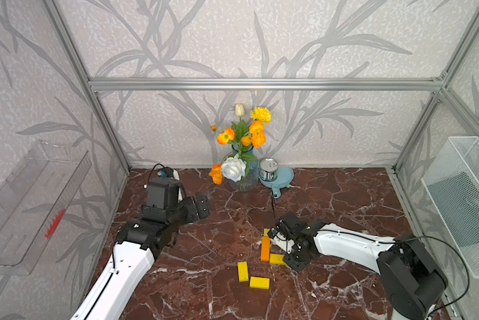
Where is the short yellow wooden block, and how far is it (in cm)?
(255, 282), 90.3 cm
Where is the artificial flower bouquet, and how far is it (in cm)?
(249, 131), 78.6 cm
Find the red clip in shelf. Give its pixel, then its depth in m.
(55, 222), 0.669 m
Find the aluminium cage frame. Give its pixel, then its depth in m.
(100, 85), 0.951 m
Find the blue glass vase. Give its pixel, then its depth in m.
(242, 153), 1.016 m
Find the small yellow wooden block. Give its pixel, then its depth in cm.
(242, 266), 93.1 cm
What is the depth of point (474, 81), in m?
0.86
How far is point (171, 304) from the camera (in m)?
0.86
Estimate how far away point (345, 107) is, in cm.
106.3
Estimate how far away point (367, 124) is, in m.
1.12
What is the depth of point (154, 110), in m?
1.06
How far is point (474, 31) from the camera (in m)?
0.82
